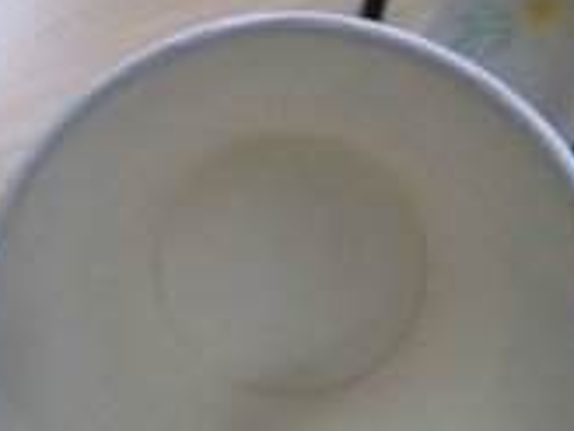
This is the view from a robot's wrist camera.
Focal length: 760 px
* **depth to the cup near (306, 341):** 11cm
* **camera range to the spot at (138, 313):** 10cm
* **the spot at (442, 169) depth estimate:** 9cm
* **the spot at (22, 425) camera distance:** 8cm
